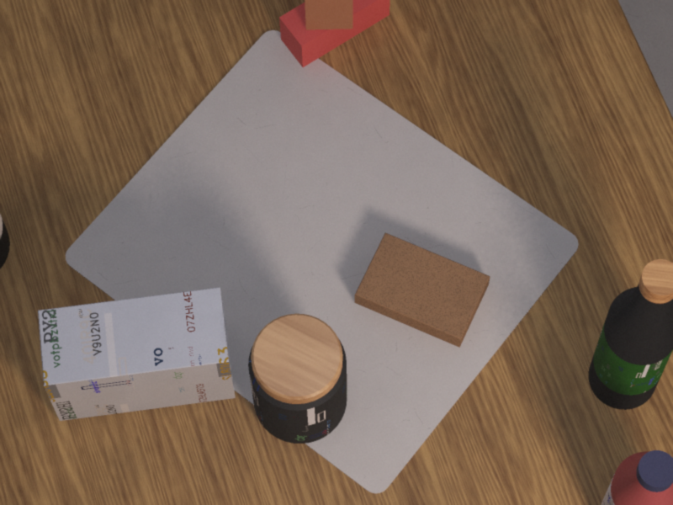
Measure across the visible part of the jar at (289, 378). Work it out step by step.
Actual span ≈ 7.9 cm
Endpoints: (250, 379), (346, 377)
Span in the image = √((346 − 250)² + (379 − 377)²) = 96 px
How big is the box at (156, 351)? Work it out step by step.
Actual span ≈ 15.5 cm
Endpoints: (42, 366), (228, 342)
Span in the image = √((228 − 42)² + (366 − 342)²) = 188 px
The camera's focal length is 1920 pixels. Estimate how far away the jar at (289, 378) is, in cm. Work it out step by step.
Depth = focal length × actual span ÷ span in the image = 1920 × 7.9 ÷ 96 = 158.0 cm
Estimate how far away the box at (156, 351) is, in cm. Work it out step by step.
Depth = focal length × actual span ÷ span in the image = 1920 × 15.5 ÷ 188 = 158.3 cm
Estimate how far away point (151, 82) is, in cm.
179.5
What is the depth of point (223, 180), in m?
1.753
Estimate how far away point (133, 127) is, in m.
1.777
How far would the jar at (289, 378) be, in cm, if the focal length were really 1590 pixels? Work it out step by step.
Depth = focal length × actual span ÷ span in the image = 1590 × 7.9 ÷ 96 = 130.8 cm
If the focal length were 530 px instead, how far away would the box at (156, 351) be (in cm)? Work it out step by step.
Depth = focal length × actual span ÷ span in the image = 530 × 15.5 ÷ 188 = 43.7 cm
